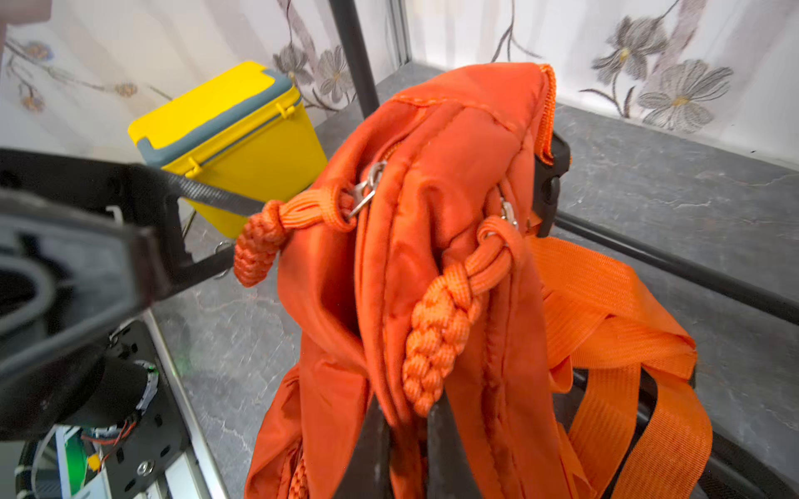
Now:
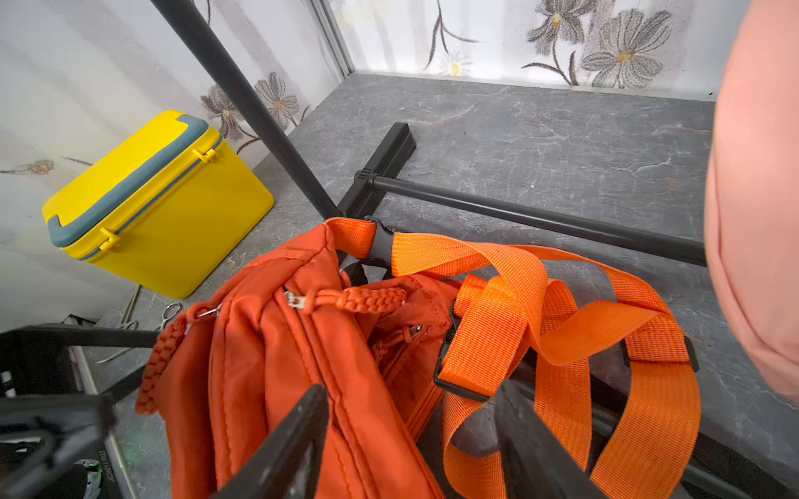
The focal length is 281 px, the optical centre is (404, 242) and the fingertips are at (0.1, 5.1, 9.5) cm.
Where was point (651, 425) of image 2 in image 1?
[675, 428]
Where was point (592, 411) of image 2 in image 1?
[638, 404]
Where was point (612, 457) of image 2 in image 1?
[644, 450]
